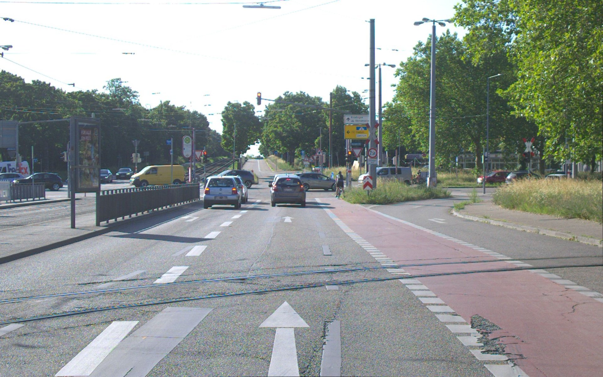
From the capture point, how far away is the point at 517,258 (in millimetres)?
18741

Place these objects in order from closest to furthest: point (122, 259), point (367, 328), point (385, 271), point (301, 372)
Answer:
point (301, 372) → point (367, 328) → point (385, 271) → point (122, 259)

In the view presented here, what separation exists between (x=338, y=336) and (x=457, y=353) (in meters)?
1.27

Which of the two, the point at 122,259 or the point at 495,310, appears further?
the point at 122,259

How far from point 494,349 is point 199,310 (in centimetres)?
355

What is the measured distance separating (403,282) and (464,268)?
2.36m

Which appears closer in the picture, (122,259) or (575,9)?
(122,259)

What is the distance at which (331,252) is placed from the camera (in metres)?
20.2

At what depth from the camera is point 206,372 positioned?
8.14m

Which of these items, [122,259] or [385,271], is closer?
[385,271]

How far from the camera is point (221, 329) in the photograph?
10.2 m

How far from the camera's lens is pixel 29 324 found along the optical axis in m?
10.4

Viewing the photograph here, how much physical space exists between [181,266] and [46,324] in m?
6.64

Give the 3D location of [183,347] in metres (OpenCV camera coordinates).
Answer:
(-1.00, 1.40, 9.32)

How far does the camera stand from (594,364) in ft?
28.2

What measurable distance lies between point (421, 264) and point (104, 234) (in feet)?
36.7

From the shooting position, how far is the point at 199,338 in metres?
9.64

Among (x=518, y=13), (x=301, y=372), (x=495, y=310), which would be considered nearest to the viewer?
(x=301, y=372)

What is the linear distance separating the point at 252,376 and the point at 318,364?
32.9 inches

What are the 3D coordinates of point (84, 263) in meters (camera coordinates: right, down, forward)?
(-3.52, 1.28, 17.61)

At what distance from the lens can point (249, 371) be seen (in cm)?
808

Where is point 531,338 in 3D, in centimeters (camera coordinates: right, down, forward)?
(212, 140, 986)

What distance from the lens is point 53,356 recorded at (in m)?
8.71
